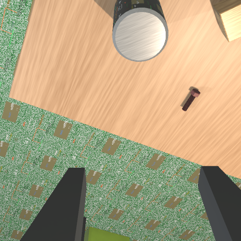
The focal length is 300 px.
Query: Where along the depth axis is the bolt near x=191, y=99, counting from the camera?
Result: 0.6 meters
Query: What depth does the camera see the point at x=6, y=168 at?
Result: 1.8 meters
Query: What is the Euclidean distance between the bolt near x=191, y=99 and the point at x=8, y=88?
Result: 1.1 meters
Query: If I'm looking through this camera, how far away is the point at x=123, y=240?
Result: 2.2 meters
